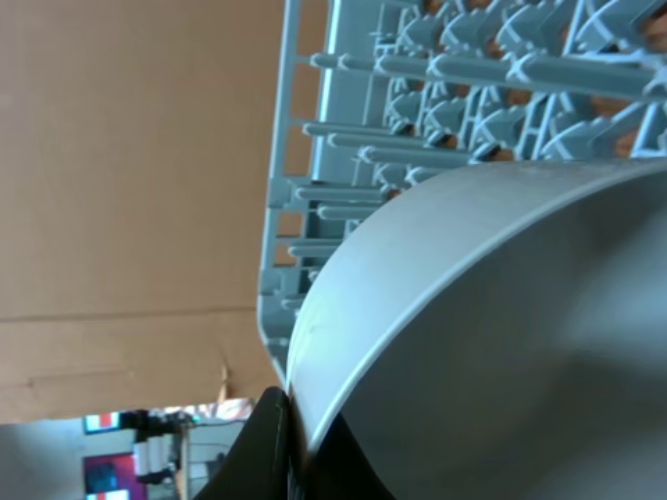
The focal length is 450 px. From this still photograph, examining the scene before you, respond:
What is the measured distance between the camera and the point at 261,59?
49.8 cm

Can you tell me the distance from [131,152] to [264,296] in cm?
21.5

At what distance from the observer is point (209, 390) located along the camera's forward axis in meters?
0.615

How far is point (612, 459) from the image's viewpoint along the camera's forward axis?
136 millimetres

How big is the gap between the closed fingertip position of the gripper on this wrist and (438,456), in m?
0.065

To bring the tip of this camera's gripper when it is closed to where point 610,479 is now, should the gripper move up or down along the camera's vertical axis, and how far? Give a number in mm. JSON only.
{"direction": "down", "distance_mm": 32}

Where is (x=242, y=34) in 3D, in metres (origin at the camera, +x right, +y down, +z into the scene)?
(-0.099, -0.235, 0.482)

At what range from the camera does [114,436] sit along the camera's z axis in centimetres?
265.0

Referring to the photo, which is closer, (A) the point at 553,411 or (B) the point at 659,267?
(B) the point at 659,267

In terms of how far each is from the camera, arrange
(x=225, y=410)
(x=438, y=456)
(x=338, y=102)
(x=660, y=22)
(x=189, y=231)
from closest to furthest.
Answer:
(x=438, y=456), (x=660, y=22), (x=338, y=102), (x=189, y=231), (x=225, y=410)

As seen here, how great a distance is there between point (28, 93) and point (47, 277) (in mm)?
197

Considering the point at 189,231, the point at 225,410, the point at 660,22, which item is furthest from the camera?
the point at 225,410

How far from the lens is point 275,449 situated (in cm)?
6.7

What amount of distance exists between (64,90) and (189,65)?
0.129 metres

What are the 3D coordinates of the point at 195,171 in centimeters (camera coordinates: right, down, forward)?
(-16.0, -9.1, 51.0)

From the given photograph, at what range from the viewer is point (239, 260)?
22.42 inches

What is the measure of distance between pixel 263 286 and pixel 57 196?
0.796 ft

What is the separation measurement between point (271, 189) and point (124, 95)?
19.1 cm

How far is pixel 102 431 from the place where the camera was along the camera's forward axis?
8.575 ft

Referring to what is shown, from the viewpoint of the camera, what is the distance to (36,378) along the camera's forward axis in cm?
51.2

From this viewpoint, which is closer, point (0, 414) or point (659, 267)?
point (659, 267)

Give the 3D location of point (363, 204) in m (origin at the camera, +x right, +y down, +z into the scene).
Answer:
(0.026, -0.041, 0.415)

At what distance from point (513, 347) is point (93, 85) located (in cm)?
47.0

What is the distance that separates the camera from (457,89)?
33.0 cm

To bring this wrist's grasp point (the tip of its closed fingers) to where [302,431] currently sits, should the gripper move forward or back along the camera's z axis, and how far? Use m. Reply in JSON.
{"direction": "back", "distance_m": 0.021}

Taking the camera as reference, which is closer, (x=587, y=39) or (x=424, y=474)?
(x=424, y=474)

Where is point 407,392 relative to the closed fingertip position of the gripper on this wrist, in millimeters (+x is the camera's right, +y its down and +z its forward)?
(30, 7, 36)
